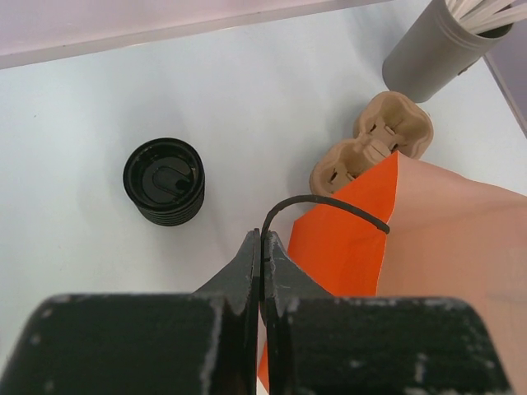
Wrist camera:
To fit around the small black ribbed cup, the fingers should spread 0.089 m.
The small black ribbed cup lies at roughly 0.381 m from the camera.
